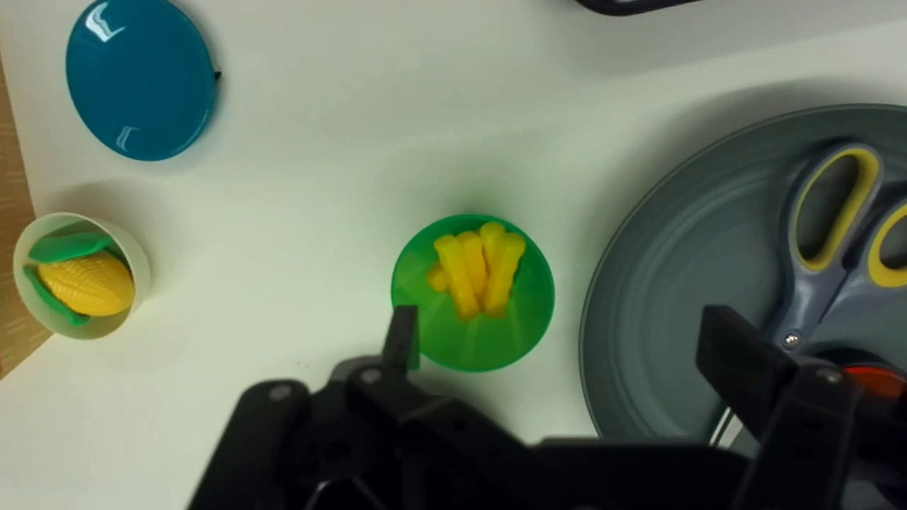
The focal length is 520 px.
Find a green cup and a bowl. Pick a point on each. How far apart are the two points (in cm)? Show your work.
Green cup: at (477, 346), depth ~ 27.2 cm
Bowl: at (58, 224), depth ~ 31.6 cm
Gap in the image plane ~ 26.1 cm
Depth gap = 31.6 - 27.2 = 4.4 cm
Total distance = sqrt(gap in the image plane**2 + depth gap**2) = sqrt(26.1**2 + 4.4**2) = 26.5 cm
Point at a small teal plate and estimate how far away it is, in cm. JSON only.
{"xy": [139, 69], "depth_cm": 31.3}
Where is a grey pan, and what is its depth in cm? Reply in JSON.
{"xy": [691, 257], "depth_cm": 29.8}
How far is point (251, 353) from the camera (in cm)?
35.3
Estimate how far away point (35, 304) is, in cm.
31.6
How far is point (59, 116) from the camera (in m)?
0.33
